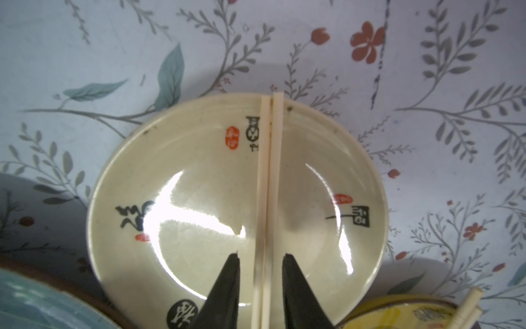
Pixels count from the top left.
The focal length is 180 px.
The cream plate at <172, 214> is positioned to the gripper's left.
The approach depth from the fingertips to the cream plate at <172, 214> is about 15 mm.
